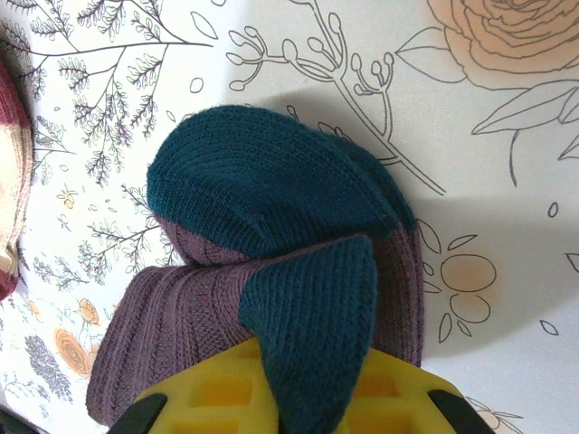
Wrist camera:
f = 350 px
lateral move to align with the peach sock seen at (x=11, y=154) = 13.2 centimetres to the left
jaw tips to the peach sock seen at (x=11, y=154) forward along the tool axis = 9.2 centimetres
